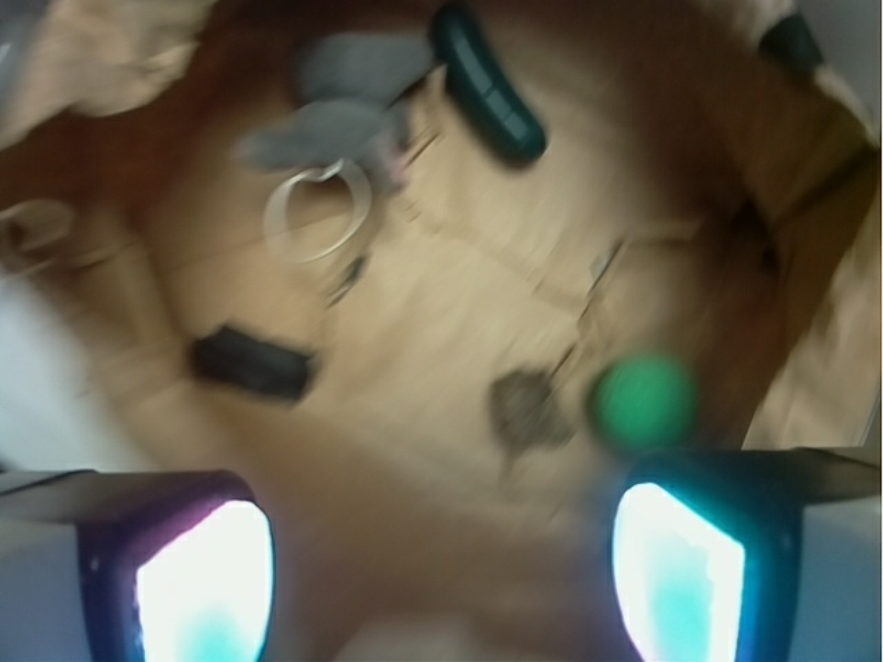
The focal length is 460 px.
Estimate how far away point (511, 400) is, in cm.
19.9
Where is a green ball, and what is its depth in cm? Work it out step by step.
Position in the image: (642, 403)
Edges: (588, 402), (697, 402)
Apparent size = 697 - 588 = 109 px
Physical size ≈ 4.7 cm
Distance from the camera = focal length × physical size / apparent size = 460 × 4.7 / 109 = 19.8 cm
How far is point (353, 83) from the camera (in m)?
0.164
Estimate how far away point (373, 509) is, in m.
0.213
